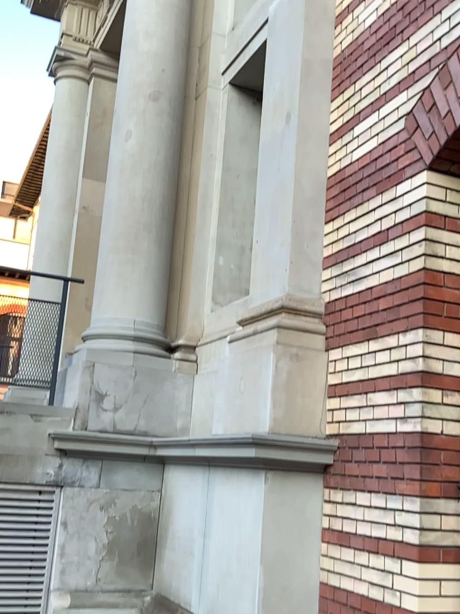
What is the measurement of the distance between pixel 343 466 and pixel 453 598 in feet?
2.98

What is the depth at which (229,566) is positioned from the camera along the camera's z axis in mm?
4227

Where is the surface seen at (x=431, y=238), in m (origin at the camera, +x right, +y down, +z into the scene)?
(0.98, -0.33, 3.67)

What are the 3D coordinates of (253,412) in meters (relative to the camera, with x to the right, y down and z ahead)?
(0.13, 0.60, 4.23)

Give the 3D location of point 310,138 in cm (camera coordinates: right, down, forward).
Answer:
(49, -101, 455)

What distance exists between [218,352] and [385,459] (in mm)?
1467

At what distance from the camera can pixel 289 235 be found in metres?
4.51

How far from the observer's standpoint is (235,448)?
13.8ft

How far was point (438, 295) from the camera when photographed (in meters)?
3.59

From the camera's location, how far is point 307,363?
422 cm

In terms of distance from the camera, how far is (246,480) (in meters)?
4.16

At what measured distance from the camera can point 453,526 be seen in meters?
3.23

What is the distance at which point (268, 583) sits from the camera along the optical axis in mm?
3948

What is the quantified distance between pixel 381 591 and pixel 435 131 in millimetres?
2189

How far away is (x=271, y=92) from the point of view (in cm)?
502
